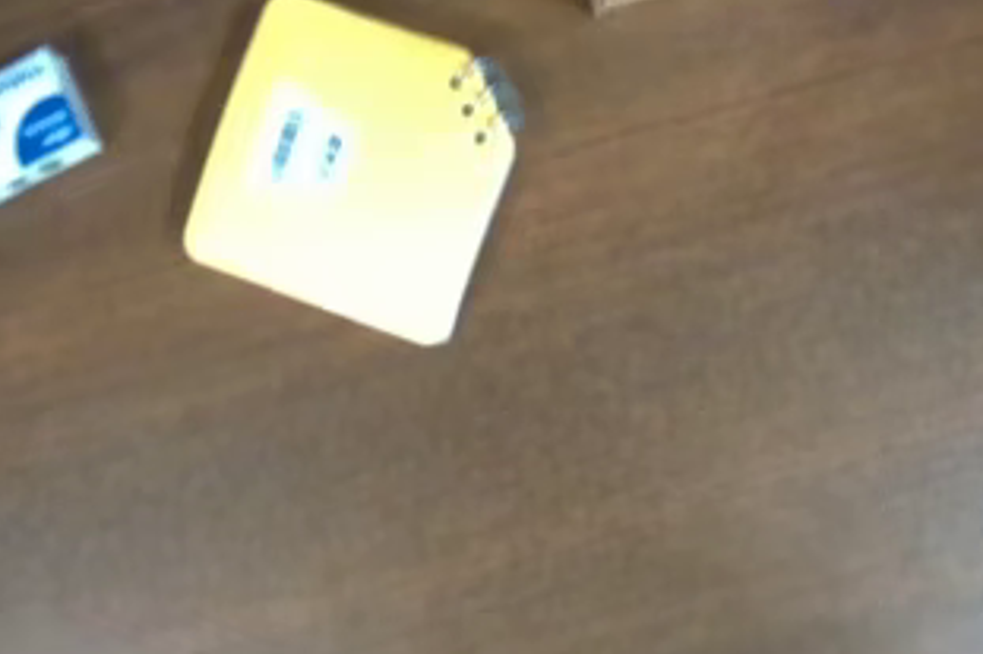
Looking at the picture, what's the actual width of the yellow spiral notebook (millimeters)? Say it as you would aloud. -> Eighty millimetres.
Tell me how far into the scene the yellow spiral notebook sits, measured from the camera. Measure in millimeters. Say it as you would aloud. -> Two hundred eighty-two millimetres.
